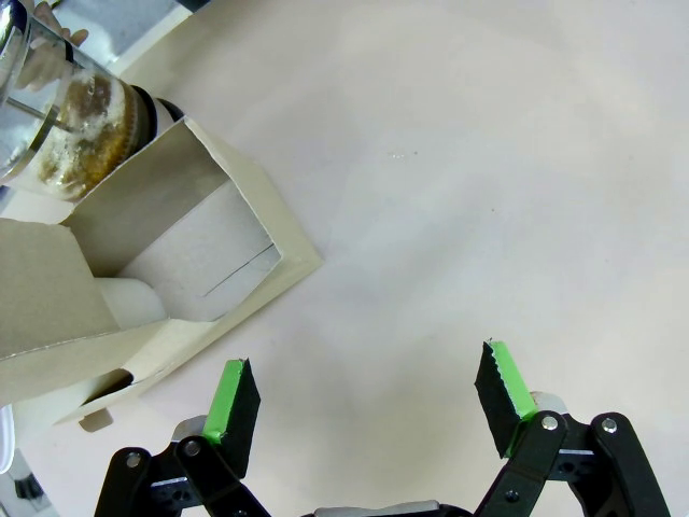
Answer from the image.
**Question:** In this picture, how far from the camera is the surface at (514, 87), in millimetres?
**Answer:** 232 millimetres.

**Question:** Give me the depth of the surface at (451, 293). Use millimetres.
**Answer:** 232 millimetres.

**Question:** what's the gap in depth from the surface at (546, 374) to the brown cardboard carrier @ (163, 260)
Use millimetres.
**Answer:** 42 millimetres.

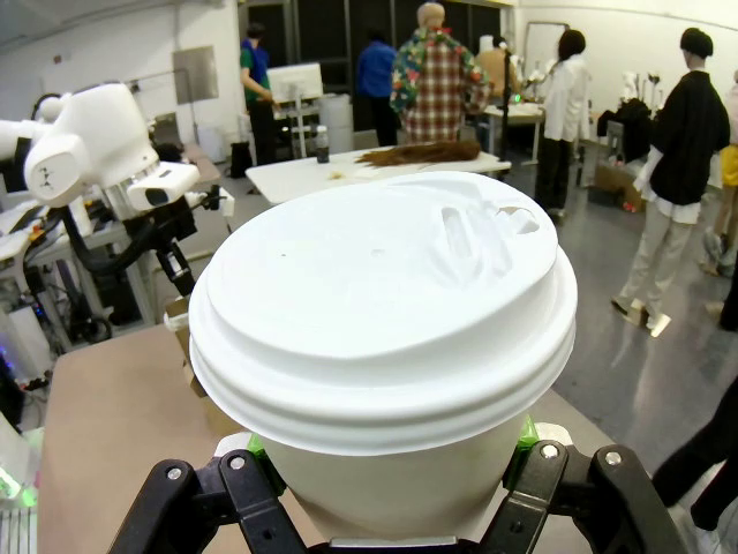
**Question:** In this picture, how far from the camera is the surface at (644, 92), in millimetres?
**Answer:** 4087 millimetres.

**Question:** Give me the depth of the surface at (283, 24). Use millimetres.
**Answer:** 5215 millimetres.

